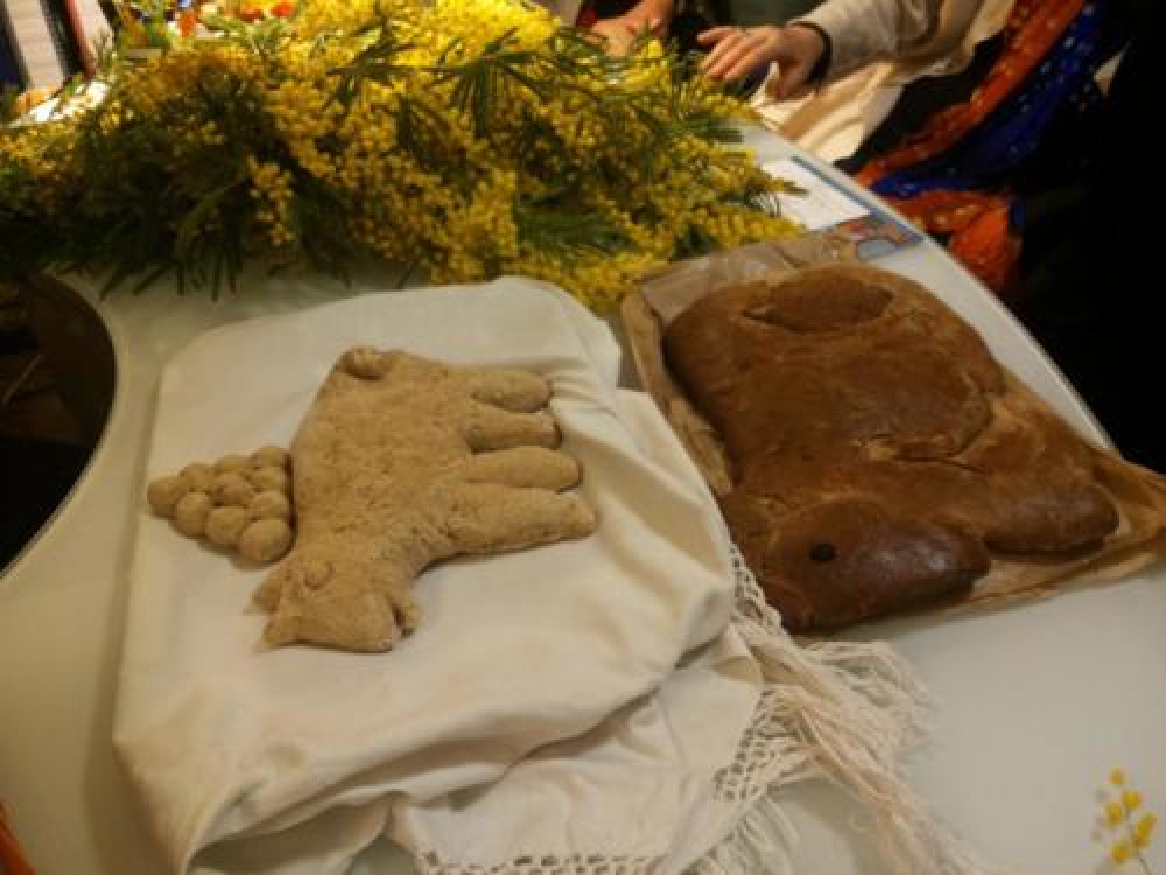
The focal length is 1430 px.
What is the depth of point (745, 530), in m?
1.009
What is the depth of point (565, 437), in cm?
103.8
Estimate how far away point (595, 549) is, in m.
0.963
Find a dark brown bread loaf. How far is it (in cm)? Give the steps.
Position in the image: (875, 444)
Opposite edges: (675, 323), (1090, 547)
Apparent size = √((1090 − 675)² + (547 − 323)²) = 472 px
Real size ≈ 35.0 cm
Depth = focal length × real size ÷ apparent size = 1430 × 35.0 ÷ 472 = 106.0 cm
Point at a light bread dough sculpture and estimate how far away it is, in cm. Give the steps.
Position in the image: (411, 491)
Opposite edges: (264, 633), (544, 381)
Apparent size = √((544 − 264)² + (633 − 381)²) = 377 px
Real size ≈ 25.7 cm
Depth = focal length × real size ÷ apparent size = 1430 × 25.7 ÷ 377 = 97.5 cm
